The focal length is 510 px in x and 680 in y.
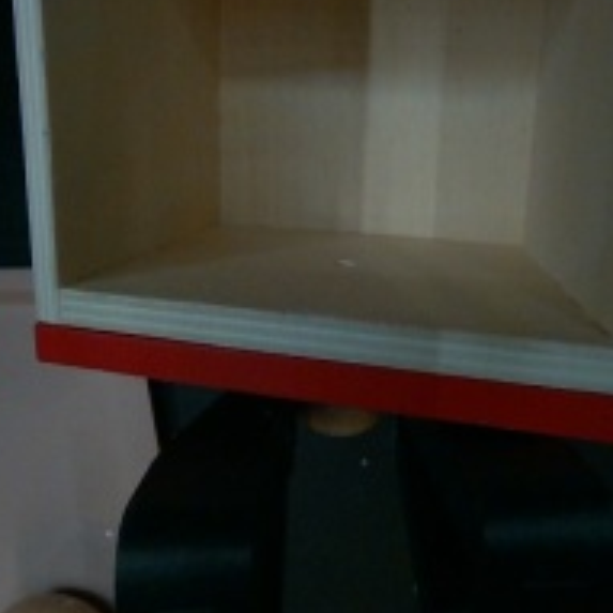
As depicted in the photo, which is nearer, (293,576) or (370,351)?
(370,351)

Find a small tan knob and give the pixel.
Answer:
(338, 425)

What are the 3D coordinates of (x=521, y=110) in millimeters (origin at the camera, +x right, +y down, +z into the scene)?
(59, -40, 136)

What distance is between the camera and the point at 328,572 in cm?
17.5

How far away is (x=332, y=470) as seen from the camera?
16.9 centimetres

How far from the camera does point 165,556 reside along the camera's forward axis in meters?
0.070

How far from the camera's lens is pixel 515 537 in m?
0.070

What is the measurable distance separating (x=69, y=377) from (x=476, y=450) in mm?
155

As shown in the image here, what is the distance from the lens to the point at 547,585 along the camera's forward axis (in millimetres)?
70

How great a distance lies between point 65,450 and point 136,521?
13.8cm

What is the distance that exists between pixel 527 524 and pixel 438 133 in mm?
93

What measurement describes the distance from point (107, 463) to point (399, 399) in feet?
0.456

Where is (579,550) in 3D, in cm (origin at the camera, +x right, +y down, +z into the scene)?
(3.9, 2.6, 7.0)

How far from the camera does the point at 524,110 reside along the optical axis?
0.447ft

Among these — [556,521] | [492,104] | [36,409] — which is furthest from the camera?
[36,409]

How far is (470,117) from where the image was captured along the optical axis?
14.0cm

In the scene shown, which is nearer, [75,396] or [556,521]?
[556,521]

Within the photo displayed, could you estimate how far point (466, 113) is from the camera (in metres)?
0.140
